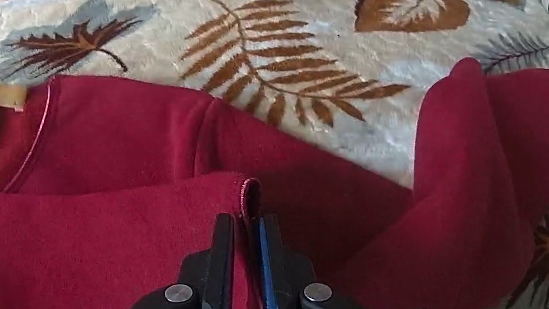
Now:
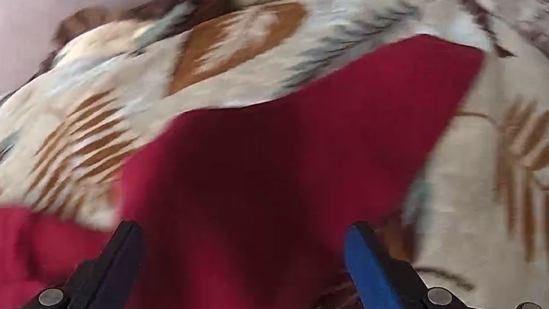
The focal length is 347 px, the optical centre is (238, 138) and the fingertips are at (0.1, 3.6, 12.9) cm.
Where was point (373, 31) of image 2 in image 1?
[524, 52]
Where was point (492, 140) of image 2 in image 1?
out of view
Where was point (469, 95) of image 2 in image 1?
out of view
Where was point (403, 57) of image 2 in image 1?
out of view
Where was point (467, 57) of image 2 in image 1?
out of view
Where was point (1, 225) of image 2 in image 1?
[156, 105]
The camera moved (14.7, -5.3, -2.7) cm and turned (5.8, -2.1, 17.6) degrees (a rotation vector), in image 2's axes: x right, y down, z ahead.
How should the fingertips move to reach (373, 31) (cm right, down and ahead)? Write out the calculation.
In image 1: (524, 52)
Lens distortion: too large to triangulate
Estimated depth ≈ 28.9 cm
Right of the camera ≈ 12.3 cm
Down from the camera ≈ -9.8 cm
Offset = (right, down, depth) - fingertips = (12.3, -9.8, 28.9) - (0.1, 3.6, 12.9) = (12.2, -13.4, 16.0) cm
Between the fingers? no
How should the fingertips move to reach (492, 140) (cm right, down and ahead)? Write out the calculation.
In image 1: out of view, so can't triangulate
Estimated depth ≈ 18.2 cm
Right of the camera ≈ 16.5 cm
Down from the camera ≈ 0.1 cm
Offset = (right, down, depth) - fingertips = (16.5, 0.1, 18.2) - (0.1, 3.6, 12.9) = (16.4, -3.5, 5.3) cm
Between the fingers? no
